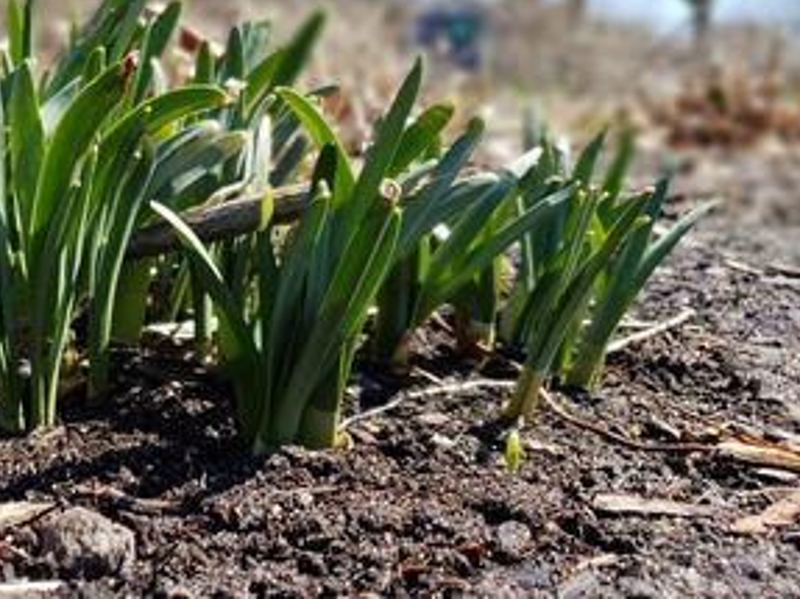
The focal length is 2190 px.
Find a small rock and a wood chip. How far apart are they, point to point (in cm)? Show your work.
Small rock: pixel (87, 541), depth ≈ 69.2 cm
Wood chip: pixel (648, 508), depth ≈ 74.2 cm
Difference across the image ≈ 18.8 cm
Depth difference = 74.2 − 69.2 = 5.0 cm
Distance = √(difference across the image² + depth difference²) = √(18.8² + 5.0²) = 19.5 cm
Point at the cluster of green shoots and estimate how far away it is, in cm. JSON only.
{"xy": [121, 165], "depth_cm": 73.1}
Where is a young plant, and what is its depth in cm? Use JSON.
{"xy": [48, 207], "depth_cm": 74.9}
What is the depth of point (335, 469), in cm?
75.0
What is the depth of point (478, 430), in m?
0.792
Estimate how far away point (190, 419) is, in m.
0.778
